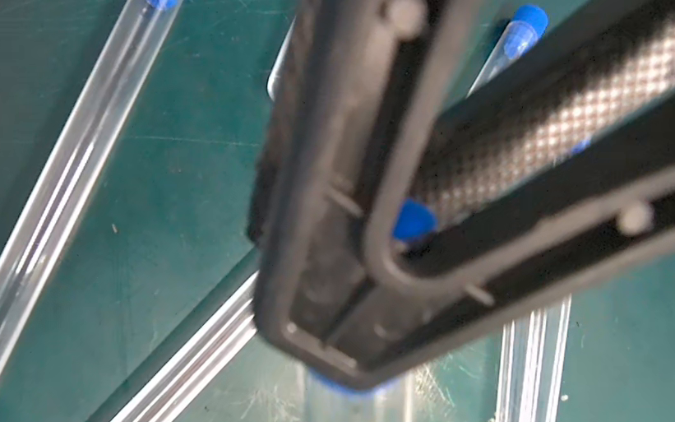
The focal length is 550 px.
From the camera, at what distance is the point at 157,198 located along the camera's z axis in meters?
0.192

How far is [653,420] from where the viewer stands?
0.912 ft

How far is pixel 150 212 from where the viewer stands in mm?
191

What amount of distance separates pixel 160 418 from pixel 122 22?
12.6 centimetres

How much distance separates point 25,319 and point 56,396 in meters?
0.025

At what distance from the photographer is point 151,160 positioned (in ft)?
0.627

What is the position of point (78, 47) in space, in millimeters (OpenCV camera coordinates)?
(-85, -50, 184)

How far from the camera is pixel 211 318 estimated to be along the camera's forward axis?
0.197 meters

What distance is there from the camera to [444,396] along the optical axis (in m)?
0.232

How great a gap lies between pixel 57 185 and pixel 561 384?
225 mm

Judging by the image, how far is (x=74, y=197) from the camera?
0.182 meters

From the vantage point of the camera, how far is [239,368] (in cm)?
20.0

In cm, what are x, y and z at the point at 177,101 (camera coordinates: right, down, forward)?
(-5.6, -3.6, 19.4)

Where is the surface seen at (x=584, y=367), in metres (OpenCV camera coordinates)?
(0.118, 0.070, 0.261)

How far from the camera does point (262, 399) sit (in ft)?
0.667
